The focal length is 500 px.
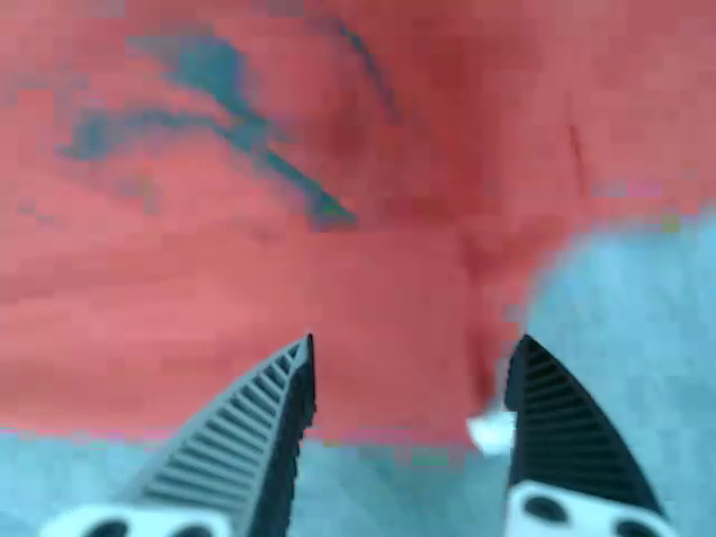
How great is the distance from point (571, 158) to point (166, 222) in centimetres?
14.8

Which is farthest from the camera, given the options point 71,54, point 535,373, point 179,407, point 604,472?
point 179,407

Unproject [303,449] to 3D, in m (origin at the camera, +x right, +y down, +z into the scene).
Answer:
(-0.021, 0.072, 0.203)

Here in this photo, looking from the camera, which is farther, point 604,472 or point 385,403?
point 385,403

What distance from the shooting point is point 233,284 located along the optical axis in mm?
189

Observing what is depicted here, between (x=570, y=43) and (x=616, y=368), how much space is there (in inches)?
4.82

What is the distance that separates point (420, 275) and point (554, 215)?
0.054m

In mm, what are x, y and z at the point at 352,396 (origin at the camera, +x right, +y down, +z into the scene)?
(-1, 50, 198)

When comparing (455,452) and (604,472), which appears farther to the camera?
(455,452)

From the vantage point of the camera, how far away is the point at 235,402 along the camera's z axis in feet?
0.333

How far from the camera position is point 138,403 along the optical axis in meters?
0.197

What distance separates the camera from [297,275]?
0.189m

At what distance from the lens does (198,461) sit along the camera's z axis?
0.086m

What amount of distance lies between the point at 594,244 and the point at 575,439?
0.119 m

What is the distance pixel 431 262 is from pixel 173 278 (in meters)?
0.096

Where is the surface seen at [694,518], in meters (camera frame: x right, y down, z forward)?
(0.144, 0.106, 0.214)

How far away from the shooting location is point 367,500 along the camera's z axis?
0.684 feet

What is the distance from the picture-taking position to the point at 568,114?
0.179 metres

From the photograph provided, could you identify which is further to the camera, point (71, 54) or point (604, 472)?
point (71, 54)

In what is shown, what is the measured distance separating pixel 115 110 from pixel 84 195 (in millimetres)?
32

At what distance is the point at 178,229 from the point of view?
185 millimetres

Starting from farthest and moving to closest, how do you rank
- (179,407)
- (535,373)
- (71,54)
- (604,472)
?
(179,407) > (71,54) > (535,373) > (604,472)

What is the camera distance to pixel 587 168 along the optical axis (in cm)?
18.3
